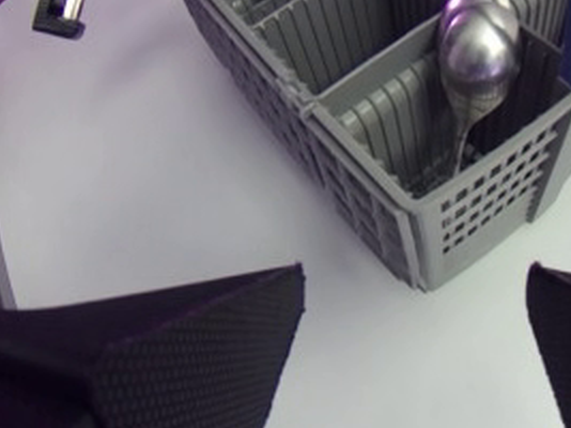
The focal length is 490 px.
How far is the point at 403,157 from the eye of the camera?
8.06 inches

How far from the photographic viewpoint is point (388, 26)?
0.227 m

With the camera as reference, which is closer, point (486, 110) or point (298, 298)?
point (298, 298)

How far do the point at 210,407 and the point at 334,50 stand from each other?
188 millimetres

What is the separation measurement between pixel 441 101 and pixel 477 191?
58 millimetres

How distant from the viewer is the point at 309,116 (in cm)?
15.5

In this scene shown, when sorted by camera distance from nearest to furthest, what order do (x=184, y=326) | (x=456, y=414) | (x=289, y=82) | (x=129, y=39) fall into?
1. (x=184, y=326)
2. (x=289, y=82)
3. (x=456, y=414)
4. (x=129, y=39)

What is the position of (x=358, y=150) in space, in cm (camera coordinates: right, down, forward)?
(2.2, -1.9, 14.3)

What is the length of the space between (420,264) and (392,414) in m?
0.089

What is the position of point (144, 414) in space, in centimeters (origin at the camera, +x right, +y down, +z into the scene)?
(-2.0, 2.6, 5.9)

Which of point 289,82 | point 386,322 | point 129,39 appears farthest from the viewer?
point 129,39

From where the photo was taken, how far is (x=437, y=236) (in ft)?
0.520

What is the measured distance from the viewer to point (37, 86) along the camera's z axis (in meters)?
0.411

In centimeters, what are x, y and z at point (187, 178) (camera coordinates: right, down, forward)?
(-6.4, -2.1, 30.9)

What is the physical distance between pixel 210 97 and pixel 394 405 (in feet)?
0.752

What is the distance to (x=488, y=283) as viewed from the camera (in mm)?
226

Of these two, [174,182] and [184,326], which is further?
[174,182]

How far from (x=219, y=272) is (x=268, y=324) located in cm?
17.9

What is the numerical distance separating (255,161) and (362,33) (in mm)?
108

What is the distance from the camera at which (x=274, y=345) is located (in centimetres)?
10.4

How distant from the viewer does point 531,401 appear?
0.198 metres

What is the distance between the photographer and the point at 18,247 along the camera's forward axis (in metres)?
0.339

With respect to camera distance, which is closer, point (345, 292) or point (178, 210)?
point (345, 292)
